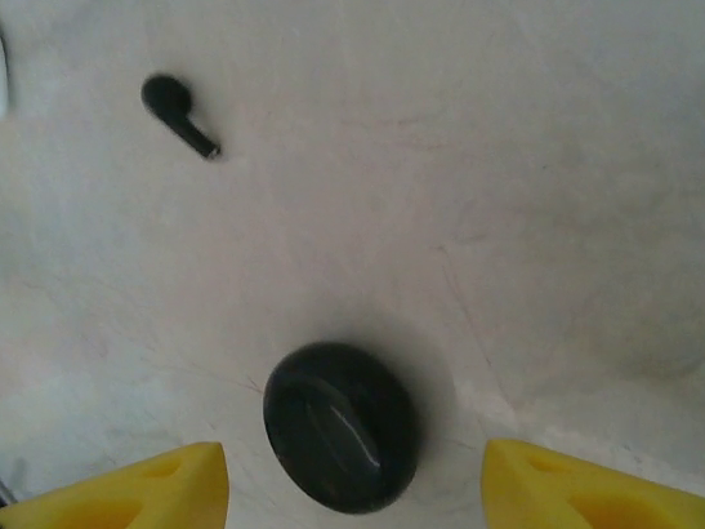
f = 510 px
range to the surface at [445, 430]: 14 centimetres
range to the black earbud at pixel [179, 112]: 16 centimetres
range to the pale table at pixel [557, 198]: 11 centimetres
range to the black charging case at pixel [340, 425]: 13 centimetres
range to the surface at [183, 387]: 21 centimetres
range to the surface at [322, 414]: 13 centimetres
